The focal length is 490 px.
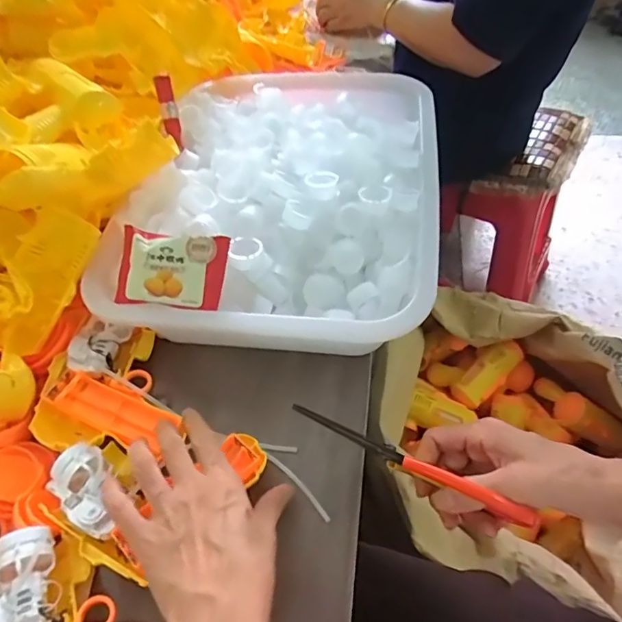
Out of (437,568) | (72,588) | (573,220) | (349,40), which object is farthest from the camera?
(573,220)

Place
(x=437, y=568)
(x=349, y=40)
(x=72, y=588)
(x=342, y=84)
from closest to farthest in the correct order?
(x=72, y=588)
(x=437, y=568)
(x=342, y=84)
(x=349, y=40)

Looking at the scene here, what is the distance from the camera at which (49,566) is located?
33.7cm

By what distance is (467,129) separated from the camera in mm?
896

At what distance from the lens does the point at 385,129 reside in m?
0.523

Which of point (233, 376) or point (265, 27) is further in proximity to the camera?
point (265, 27)

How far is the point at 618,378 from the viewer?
0.709 metres

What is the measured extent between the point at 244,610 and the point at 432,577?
0.326 metres

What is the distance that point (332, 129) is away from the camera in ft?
1.675

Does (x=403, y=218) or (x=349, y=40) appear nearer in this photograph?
(x=403, y=218)

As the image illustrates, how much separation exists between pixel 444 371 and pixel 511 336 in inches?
5.87

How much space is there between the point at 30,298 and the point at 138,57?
33.4 centimetres

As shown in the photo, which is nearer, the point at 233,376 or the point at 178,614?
the point at 178,614

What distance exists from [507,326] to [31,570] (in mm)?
710

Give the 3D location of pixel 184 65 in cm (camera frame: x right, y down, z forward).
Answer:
(-14.8, -28.7, 57.6)

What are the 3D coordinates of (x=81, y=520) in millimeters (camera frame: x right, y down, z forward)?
(-158, 144, 339)

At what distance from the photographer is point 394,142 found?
19.78 inches

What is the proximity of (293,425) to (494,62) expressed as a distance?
1.897 ft

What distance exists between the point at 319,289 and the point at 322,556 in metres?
0.210

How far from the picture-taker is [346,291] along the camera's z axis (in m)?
0.429

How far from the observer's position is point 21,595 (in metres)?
0.316

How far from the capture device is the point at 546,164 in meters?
0.958

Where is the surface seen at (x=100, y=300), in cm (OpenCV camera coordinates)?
(-17.2, -0.9, 40.1)
